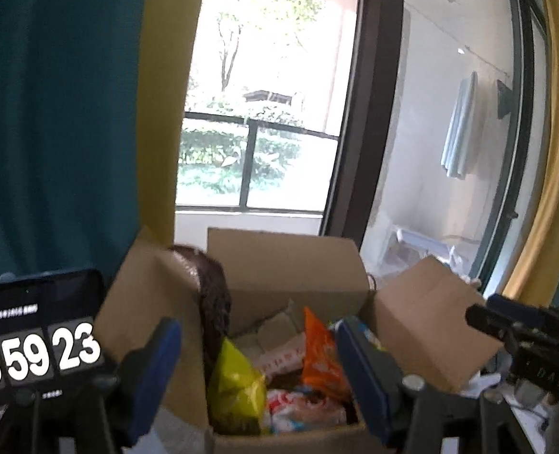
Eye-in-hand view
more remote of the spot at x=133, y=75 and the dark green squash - dark green squash not visible
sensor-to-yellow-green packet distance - 24 cm
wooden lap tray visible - no
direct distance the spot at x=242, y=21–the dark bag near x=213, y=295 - 191 cm
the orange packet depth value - 30 cm
